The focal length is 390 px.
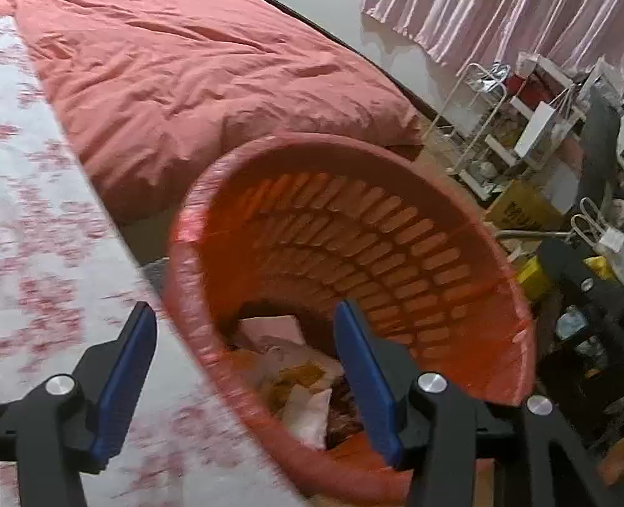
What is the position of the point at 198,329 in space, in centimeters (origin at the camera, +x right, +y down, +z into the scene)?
(-4.9, 3.4, 16.4)

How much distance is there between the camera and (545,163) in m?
1.469

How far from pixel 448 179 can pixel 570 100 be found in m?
0.758

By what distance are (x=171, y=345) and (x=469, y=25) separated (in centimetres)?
227.7

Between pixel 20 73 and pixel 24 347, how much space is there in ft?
0.725

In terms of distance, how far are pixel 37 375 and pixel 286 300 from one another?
1.064ft

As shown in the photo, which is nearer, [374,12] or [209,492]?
[209,492]

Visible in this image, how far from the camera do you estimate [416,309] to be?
375 mm

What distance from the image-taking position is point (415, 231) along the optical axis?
13.94 inches

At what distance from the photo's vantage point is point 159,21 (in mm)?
879

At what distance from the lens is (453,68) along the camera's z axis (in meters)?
1.962

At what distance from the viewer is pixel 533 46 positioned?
159.0cm

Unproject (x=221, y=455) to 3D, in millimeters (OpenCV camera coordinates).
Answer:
(-31, 78, 130)

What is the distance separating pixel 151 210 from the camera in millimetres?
586

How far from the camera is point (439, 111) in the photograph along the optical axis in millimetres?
2217

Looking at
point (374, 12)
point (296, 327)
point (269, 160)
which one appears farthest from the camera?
point (374, 12)

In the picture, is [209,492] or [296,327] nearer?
[209,492]

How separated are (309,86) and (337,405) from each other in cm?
75.0

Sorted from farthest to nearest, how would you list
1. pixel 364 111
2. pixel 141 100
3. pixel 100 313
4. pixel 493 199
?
pixel 493 199 > pixel 364 111 > pixel 141 100 > pixel 100 313

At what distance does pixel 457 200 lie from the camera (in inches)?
12.80

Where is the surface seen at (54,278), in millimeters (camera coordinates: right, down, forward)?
(-110, 13, 141)

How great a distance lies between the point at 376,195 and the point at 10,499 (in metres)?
0.335
